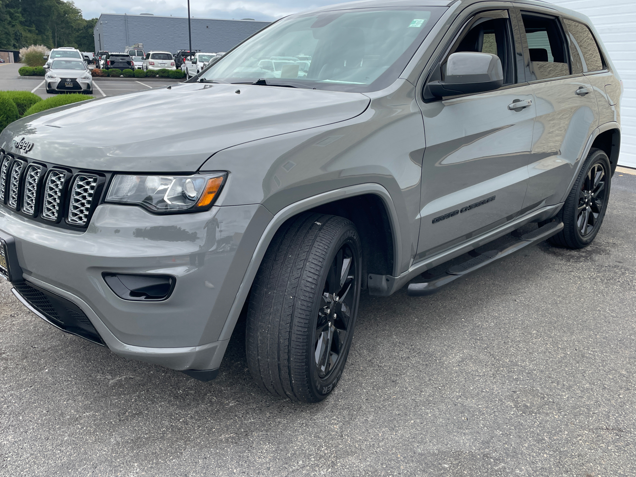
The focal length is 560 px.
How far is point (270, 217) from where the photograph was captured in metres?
2.01

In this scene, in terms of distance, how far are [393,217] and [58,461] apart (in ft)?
5.42

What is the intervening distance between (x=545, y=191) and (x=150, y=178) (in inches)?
111

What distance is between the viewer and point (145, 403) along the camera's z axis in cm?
244

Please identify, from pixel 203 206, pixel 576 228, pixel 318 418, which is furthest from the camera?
pixel 576 228

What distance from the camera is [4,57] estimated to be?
74907 mm

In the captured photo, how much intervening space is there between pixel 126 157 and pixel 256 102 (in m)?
0.73

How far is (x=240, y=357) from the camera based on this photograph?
9.29ft

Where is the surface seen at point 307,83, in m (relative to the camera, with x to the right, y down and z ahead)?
(-0.05, -0.78, 2.84)

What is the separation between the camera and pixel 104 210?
1.94m

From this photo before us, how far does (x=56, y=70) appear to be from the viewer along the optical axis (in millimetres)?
20462

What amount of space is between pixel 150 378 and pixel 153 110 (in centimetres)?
123

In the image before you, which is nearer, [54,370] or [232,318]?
[232,318]

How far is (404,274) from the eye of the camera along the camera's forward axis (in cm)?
274

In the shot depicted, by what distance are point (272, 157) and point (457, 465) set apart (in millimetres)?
1331

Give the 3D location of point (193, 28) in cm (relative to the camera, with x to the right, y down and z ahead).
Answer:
(-1473, -2474, 6576)

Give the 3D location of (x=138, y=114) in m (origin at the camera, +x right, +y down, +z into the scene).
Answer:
(-0.76, -0.53, 2.37)

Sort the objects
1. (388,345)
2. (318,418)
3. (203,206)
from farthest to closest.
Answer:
(388,345), (318,418), (203,206)

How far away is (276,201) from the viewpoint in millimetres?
2022

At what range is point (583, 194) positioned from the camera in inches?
174

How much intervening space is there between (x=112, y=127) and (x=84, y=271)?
60 cm

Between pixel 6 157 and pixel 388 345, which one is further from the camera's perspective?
pixel 388 345

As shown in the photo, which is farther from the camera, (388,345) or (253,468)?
(388,345)
